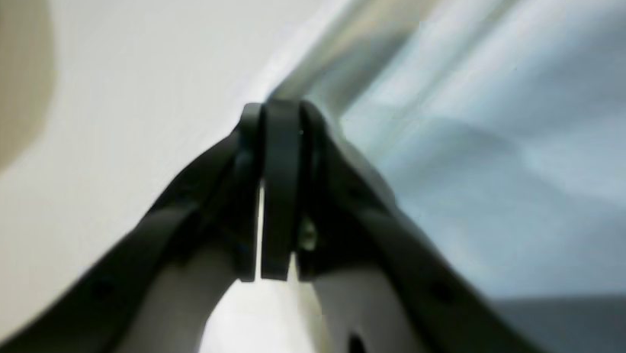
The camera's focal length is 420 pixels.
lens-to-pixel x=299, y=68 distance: 157 mm
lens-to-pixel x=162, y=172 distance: 205 mm
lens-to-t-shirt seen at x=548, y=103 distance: 124 mm
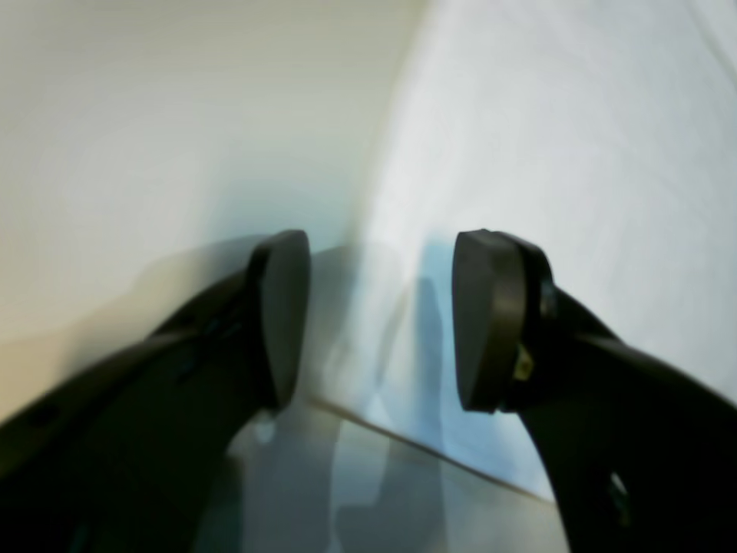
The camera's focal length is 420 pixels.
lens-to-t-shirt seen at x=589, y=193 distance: 192 mm
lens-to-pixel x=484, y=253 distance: 88 mm
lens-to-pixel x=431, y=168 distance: 152 mm
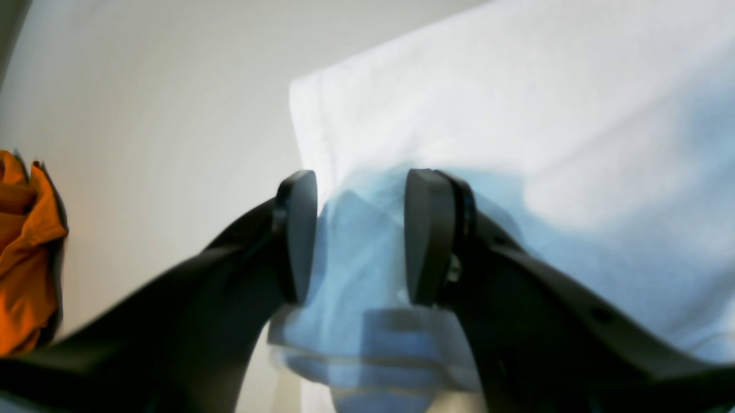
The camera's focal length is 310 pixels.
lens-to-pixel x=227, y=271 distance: 72 mm
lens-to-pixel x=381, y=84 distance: 137 mm
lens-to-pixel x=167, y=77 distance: 199 mm
